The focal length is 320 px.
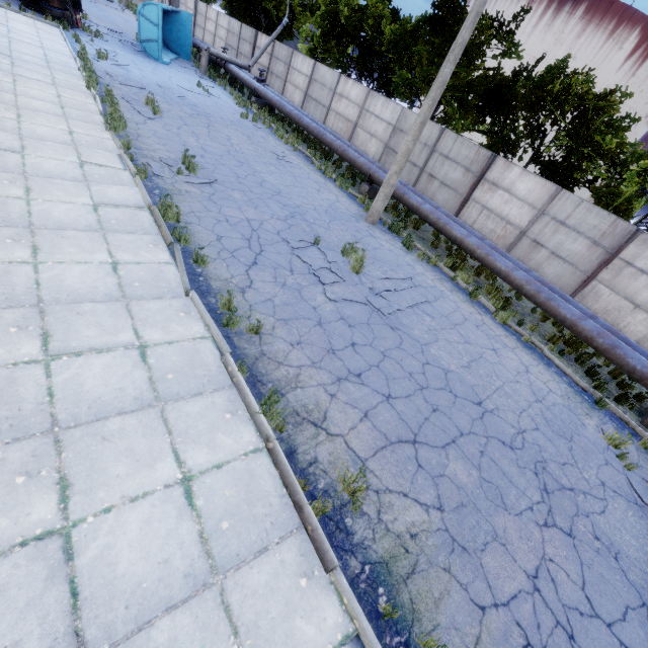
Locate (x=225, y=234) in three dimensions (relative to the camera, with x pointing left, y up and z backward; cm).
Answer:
(234, 213, -769)

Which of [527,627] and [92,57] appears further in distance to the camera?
[92,57]

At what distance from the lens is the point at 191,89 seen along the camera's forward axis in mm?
18000

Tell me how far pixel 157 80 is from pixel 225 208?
13.6 m

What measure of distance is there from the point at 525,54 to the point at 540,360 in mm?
85198

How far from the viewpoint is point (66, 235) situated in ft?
18.4

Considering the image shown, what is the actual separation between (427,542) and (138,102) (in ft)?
54.0

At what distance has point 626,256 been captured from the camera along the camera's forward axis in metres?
10.5

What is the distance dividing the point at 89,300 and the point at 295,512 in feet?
13.6

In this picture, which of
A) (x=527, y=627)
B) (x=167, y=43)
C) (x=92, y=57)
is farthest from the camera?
(x=167, y=43)

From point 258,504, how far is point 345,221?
9969mm

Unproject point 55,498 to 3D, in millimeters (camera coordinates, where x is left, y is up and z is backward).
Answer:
(2466, -1602, -2973)

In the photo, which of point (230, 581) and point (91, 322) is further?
point (91, 322)

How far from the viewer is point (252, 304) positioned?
614 cm

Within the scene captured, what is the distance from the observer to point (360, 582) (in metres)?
3.40

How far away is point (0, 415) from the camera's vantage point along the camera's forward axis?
3287 millimetres

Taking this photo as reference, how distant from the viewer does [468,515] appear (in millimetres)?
4500

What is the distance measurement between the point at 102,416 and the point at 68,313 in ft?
5.74

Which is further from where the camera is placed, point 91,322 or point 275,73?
point 275,73

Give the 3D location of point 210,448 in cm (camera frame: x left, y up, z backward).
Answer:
(135, -147, -385)

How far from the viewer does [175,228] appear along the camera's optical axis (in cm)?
672

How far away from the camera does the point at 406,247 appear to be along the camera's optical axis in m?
11.8

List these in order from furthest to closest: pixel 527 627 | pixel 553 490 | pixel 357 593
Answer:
pixel 553 490
pixel 527 627
pixel 357 593
